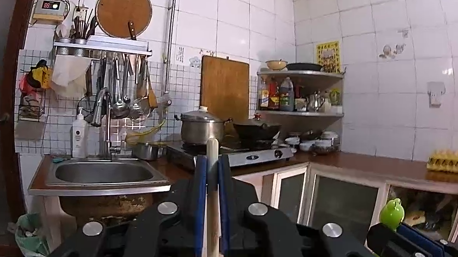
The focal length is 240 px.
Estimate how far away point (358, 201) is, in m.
1.120
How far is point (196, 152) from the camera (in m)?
1.171
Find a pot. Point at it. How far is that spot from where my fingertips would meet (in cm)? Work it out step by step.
Where the fingertips would meet: at (211, 166), depth ≈ 13.1 cm
Pot: at (199, 125), depth ≈ 124.3 cm
Forward = object depth - fingertip depth = 124.3 - 13.1 = 111.2 cm
Right of the fingertips ≈ -6.0 cm
Down from the fingertips ≈ 7.6 cm
Straight-line distance = √(forward² + right² + down²) = √(111.2² + (-6.0)² + 7.6²) = 111.6 cm
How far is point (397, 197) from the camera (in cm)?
96.6
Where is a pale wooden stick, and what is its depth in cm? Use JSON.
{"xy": [212, 221], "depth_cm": 10.5}
